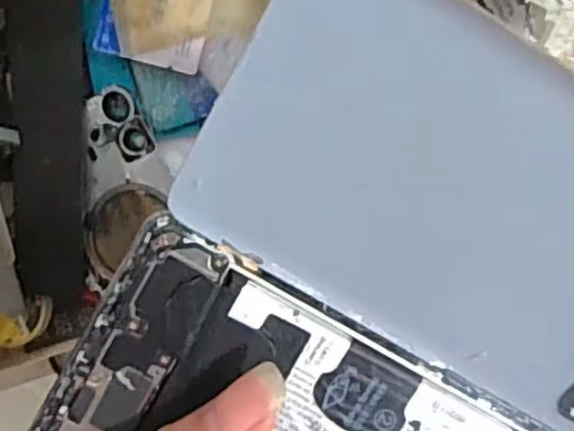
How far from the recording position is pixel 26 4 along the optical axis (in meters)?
0.36

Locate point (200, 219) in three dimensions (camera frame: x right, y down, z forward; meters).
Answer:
(-0.021, 0.002, 0.167)

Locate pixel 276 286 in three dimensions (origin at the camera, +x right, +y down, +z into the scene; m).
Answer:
(-0.003, 0.018, 0.170)

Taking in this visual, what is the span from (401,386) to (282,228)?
2.05 inches

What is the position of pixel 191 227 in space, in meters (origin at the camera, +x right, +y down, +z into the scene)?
(-0.023, 0.003, 0.167)

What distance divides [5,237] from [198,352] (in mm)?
181

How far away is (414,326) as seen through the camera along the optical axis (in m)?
0.17

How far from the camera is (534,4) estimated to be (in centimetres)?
25.9

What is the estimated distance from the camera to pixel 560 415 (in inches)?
6.99

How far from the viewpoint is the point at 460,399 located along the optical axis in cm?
17.7

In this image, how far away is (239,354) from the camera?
171 mm

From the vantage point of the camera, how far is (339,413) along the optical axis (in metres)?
0.18

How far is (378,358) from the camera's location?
0.17m

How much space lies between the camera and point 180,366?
0.562 feet

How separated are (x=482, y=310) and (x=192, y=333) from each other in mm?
70
